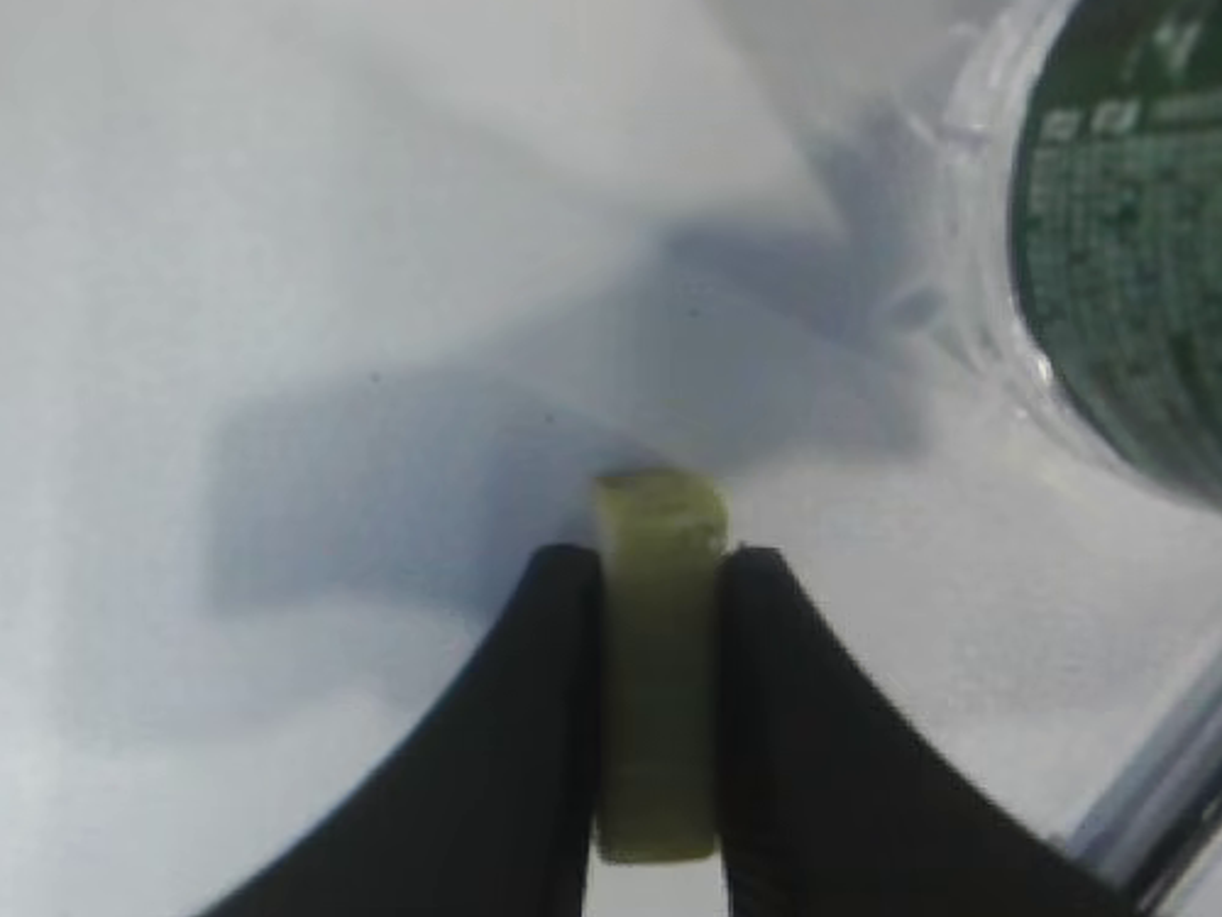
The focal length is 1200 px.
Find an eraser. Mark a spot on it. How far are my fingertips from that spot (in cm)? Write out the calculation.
Where the fingertips would meet: pixel (658, 637), depth ~ 12.0 cm
Eraser: pixel (661, 690), depth ~ 11.0 cm
Forward = object depth - fingertip depth = 11.0 - 12.0 = -1.0 cm
Right of the fingertips ~ 0.0 cm
Down from the fingertips ~ 0.2 cm
Straight-line distance = sqrt(forward**2 + right**2 + down**2) = sqrt((-1.0)**2 + 0.0**2 + 0.2**2) = 1.0 cm
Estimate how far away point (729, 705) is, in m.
0.105
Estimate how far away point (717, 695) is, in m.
0.110
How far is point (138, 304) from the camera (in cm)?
12.2
